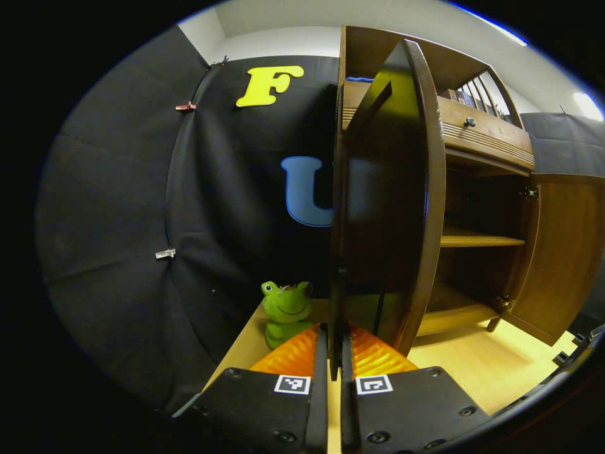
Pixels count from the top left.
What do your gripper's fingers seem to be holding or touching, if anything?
The edge of a brown wooden door

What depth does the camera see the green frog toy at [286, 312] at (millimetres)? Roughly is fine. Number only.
483

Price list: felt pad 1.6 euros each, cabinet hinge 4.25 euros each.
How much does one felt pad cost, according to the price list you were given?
One felt pad costs 1.6 euros.

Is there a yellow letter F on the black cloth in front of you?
Yes, there is.

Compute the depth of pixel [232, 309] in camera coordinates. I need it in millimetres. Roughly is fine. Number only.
859

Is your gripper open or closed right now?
My gripper is closed or nearly closed, with its two fingers close together.

